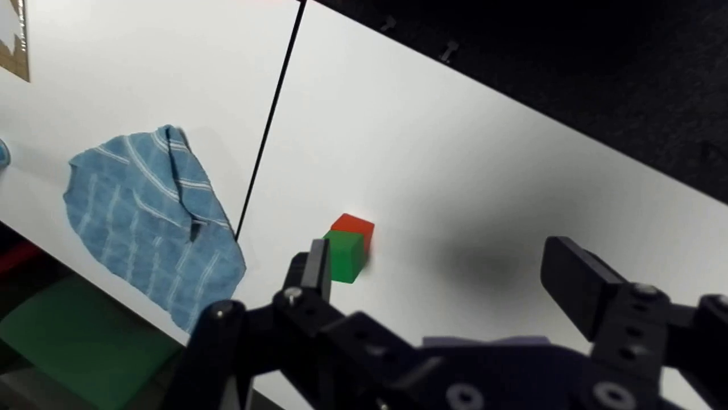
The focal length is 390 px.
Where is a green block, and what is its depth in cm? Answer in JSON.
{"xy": [347, 258], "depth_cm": 48.2}
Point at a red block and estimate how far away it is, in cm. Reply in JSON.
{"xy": [347, 224], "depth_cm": 54.9}
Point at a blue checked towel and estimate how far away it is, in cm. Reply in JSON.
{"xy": [122, 217], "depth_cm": 75.2}
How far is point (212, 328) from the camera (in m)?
0.100
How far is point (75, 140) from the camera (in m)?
0.731
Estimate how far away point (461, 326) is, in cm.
58.2
